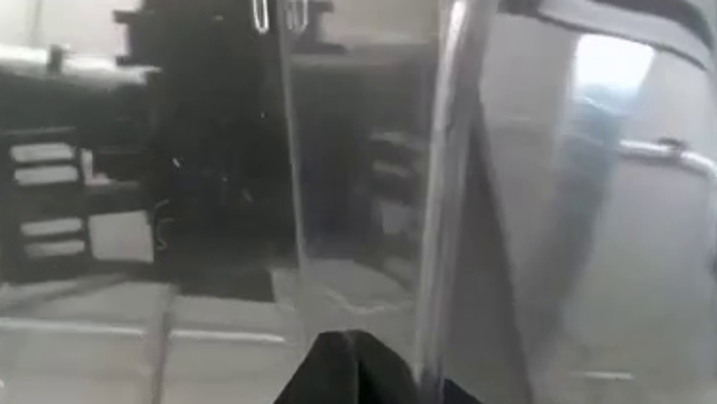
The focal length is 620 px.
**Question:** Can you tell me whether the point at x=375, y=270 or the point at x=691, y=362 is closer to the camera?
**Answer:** The point at x=375, y=270 is nearer.

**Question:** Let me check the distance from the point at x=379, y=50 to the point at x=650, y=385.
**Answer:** Roughly 11.3 cm in a straight line.

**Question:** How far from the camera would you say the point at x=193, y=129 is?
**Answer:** Roughly 13.1 cm.

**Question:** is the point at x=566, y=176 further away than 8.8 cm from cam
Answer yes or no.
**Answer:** yes

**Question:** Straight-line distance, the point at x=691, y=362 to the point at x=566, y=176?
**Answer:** Straight line: 6.5 cm.

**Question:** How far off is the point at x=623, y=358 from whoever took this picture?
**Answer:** The point at x=623, y=358 sits about 16.5 cm away.

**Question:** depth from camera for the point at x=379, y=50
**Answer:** About 13.5 cm from the camera.

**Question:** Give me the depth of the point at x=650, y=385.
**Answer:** Close to 16.8 cm.

